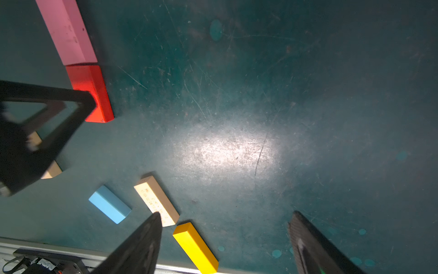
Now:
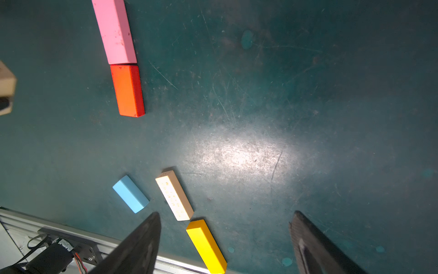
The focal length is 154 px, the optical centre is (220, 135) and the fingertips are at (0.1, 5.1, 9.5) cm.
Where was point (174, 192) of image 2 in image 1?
[155, 198]
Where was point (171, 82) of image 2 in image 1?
[138, 81]
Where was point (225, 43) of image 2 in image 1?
[192, 34]
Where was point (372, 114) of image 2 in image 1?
[348, 101]
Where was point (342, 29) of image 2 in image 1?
[314, 14]
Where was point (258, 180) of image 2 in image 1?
[241, 177]
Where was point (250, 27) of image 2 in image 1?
[218, 15]
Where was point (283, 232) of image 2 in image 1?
[271, 226]
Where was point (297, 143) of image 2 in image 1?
[277, 137]
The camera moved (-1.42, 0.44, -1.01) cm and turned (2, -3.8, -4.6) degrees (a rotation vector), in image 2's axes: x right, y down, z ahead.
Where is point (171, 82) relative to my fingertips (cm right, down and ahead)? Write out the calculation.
Same point in image 1: (138, 81)
Lens distortion: small
With the camera's turn undone = (138, 81) rotated by (-2, 3.8, 4.6) degrees = (156, 83)
Parallax in x = 156 - 171 = -15 px
Pixels from centre = 156 - 220 = -64 px
Depth = (focal length * move right - pixels from centre * move ahead) / parallax = (154 * (-1.42) - (-64) * (-1.01)) / (-15) = (-218.68 - 64.64) / (-15) = -283.32 / (-15) = 18.9 cm
Right of the camera ≈ -6.1 cm
Down from the camera ≈ -6.1 cm
From the fingertips = (right, down, depth) - fingertips = (-6.1, -6.1, 18.9) - (0.1, 5.1, 9.5) = (-6.2, -11.2, 9.4) cm
If I closed now, would that point be between the fingertips? no
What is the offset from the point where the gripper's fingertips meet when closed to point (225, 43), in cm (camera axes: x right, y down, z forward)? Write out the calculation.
Same point in image 1: (192, 34)
Lens distortion: small, but non-square pixels can throw off triangulation
Depth ≈ 15.9 cm
Right of the camera ≈ 0.5 cm
Down from the camera ≈ -8.9 cm
From the fingertips = (right, down, depth) - fingertips = (0.5, -8.9, 15.9) - (0.1, 5.1, 9.5) = (0.4, -14.0, 6.4) cm
If I closed now, would that point be between the fingertips? no
